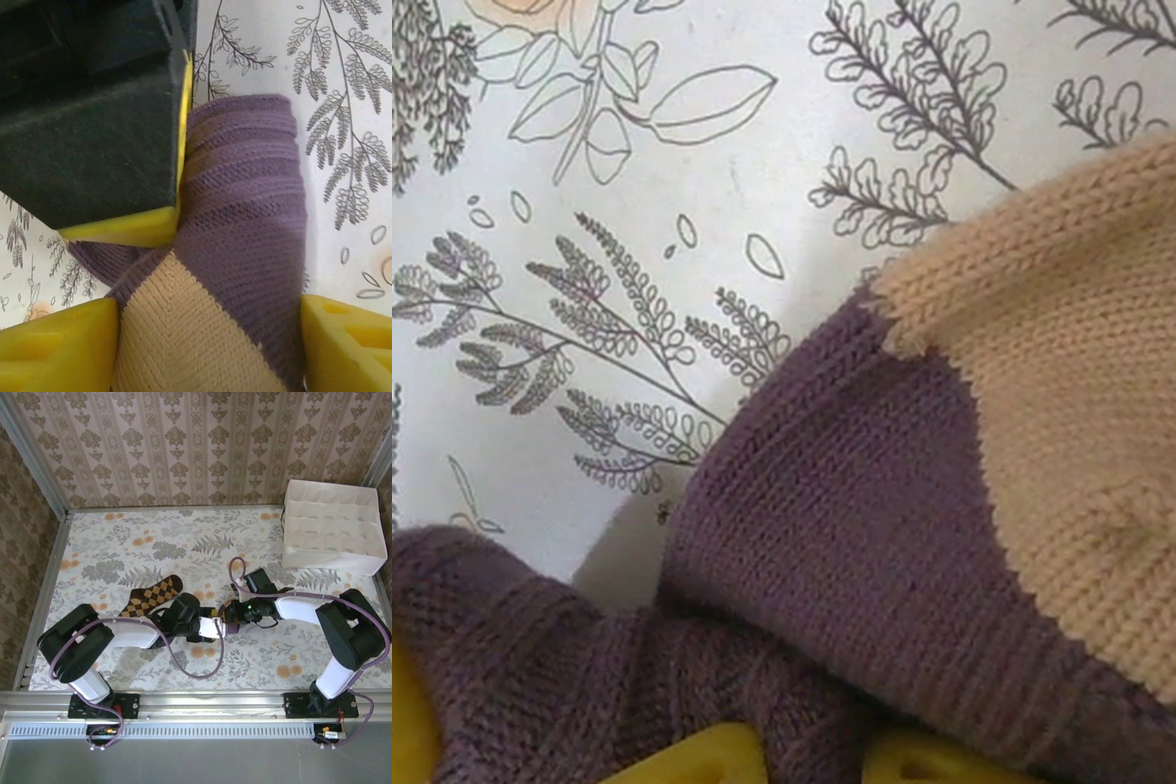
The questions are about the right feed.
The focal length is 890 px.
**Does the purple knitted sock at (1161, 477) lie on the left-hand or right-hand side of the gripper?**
right

